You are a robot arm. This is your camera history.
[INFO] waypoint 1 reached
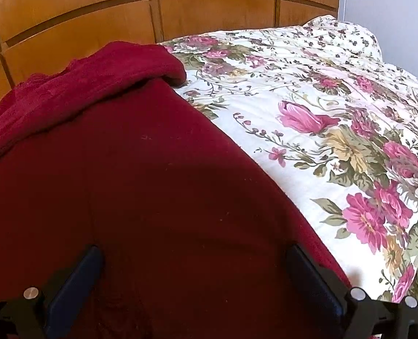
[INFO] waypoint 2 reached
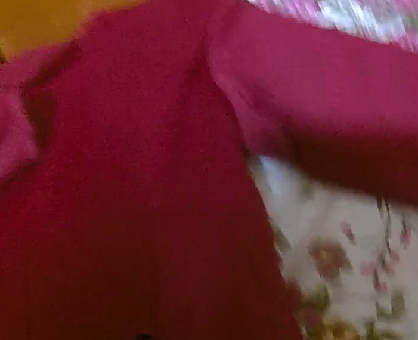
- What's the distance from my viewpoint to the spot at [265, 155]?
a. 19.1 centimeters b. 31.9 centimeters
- a
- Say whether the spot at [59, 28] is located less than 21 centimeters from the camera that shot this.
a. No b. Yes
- a
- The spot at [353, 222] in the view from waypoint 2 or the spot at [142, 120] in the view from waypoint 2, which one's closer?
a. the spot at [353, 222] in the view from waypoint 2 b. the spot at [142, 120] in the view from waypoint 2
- a
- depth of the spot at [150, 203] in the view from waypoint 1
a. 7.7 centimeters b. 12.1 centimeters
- b
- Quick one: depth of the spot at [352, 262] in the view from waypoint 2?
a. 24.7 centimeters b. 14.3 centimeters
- b
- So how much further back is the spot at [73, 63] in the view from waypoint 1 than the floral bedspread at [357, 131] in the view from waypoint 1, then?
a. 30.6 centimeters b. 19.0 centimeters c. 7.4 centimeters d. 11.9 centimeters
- d
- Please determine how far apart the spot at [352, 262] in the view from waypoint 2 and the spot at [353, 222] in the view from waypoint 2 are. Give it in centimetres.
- 2.1 centimeters
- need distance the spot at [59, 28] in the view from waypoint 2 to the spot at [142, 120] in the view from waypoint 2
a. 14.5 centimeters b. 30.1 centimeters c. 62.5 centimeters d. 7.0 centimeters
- b
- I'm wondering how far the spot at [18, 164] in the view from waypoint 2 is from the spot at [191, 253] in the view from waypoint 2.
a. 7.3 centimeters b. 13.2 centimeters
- b
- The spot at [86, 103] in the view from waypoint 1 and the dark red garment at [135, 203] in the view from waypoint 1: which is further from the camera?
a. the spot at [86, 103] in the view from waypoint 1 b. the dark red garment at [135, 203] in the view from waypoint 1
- a
